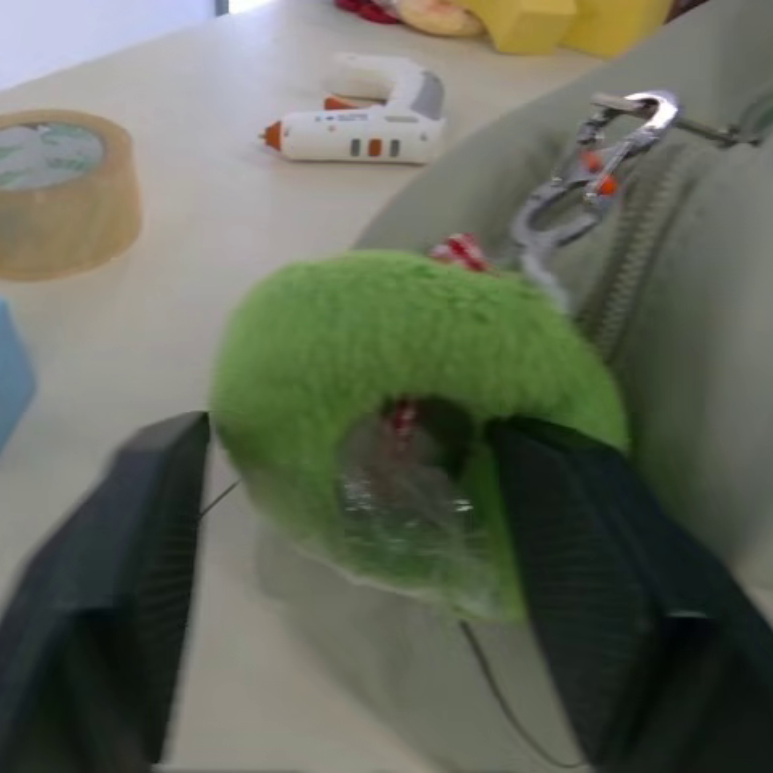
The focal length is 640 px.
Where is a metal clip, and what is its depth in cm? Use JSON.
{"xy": [591, 165], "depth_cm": 11.5}
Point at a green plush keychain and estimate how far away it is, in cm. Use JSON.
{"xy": [351, 334], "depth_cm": 9.3}
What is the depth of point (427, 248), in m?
0.123
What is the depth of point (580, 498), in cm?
7.7
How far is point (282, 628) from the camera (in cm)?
20.1
